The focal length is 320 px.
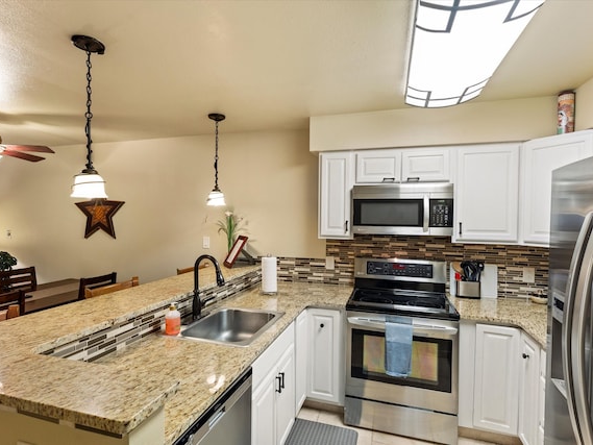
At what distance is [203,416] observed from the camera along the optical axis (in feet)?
3.54

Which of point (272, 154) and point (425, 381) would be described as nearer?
point (425, 381)

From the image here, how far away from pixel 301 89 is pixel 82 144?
10.8 feet

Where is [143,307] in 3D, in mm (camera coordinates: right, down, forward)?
(-802, 447, 1648)

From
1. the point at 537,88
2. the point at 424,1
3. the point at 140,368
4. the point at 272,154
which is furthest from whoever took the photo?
the point at 272,154

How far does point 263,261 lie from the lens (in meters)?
2.56

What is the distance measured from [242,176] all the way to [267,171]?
0.95ft

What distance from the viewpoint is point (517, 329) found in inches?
80.9

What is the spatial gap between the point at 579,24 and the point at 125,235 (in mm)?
4211

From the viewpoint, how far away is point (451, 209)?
2.40 meters

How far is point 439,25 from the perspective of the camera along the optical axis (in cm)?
122

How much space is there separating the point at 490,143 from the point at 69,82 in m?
3.01

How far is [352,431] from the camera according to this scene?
7.49 feet

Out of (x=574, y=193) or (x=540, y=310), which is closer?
(x=574, y=193)

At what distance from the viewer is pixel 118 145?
3797mm

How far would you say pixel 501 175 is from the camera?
7.69ft

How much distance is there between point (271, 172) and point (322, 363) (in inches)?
72.8

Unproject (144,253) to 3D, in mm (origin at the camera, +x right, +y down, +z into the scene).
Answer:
(-1799, 369, 3722)

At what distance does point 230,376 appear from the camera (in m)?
1.25

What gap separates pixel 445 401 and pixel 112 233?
3808mm

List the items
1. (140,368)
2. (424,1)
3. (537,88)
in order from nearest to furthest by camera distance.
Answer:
(424,1) → (140,368) → (537,88)

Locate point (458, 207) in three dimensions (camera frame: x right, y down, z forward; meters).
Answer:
(1.23, -0.11, 2.43)
